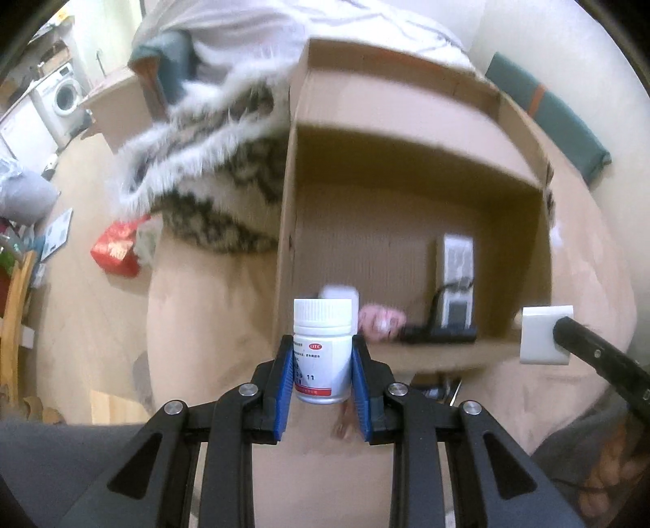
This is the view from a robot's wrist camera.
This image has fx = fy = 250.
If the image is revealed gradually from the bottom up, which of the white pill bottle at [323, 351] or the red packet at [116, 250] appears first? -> The white pill bottle.
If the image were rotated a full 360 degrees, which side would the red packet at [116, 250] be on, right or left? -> Left.
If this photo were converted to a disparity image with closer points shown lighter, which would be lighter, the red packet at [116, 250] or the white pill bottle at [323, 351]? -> The white pill bottle.
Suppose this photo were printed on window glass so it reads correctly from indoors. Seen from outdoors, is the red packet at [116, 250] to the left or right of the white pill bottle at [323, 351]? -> Right.
